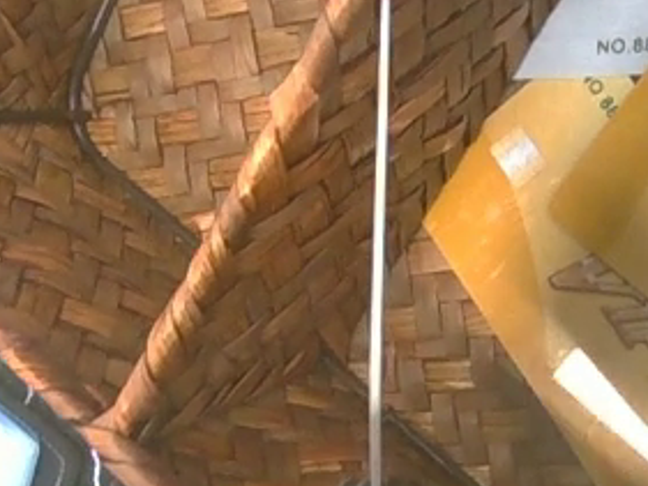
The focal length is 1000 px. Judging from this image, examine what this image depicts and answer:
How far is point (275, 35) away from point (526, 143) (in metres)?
0.066

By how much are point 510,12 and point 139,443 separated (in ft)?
0.335

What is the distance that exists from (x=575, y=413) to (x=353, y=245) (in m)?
0.059

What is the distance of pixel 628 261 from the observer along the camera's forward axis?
0.650 ft

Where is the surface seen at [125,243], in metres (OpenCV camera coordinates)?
(-0.045, 0.001, 0.236)

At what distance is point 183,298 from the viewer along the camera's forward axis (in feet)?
0.525

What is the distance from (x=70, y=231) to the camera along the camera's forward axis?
0.226 metres

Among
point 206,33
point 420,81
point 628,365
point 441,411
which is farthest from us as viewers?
point 206,33

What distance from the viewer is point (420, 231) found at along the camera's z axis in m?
0.223

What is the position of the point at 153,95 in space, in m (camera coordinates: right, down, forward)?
(-0.041, -0.035, 0.255)

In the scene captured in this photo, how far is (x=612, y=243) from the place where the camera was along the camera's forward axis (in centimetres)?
19.9

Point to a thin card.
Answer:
[379, 268]

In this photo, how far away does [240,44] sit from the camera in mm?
242

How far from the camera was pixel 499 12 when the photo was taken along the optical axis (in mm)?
182

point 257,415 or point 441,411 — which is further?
point 441,411

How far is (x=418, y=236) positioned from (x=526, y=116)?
36mm

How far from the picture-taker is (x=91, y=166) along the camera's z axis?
25.8cm

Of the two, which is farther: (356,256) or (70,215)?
(70,215)
